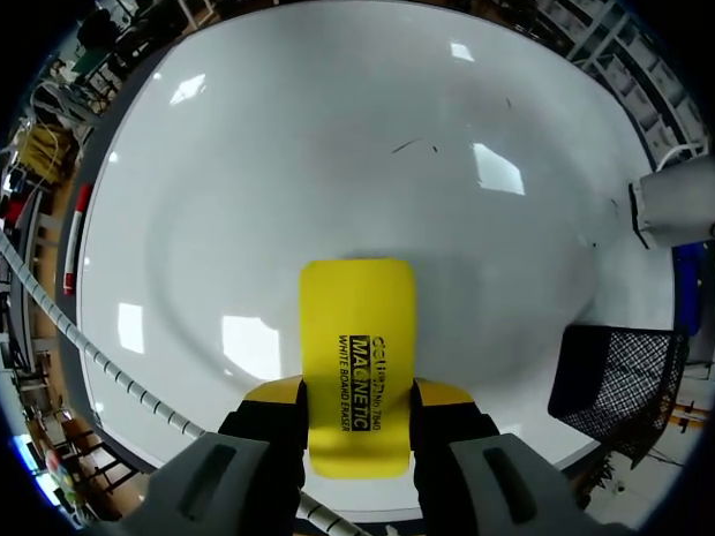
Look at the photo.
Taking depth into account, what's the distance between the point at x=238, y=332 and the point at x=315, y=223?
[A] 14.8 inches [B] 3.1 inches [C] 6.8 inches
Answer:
[B] 3.1 inches
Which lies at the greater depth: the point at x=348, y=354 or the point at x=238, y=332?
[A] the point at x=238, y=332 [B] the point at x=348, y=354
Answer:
[A] the point at x=238, y=332
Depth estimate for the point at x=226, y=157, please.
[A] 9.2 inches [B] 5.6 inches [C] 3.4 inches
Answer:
[B] 5.6 inches
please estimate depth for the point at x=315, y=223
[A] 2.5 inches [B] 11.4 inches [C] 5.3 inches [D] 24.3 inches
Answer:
[C] 5.3 inches
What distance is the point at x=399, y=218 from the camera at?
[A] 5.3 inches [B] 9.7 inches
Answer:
[A] 5.3 inches
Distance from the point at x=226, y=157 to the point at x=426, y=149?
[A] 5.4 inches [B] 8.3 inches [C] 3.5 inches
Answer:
[A] 5.4 inches
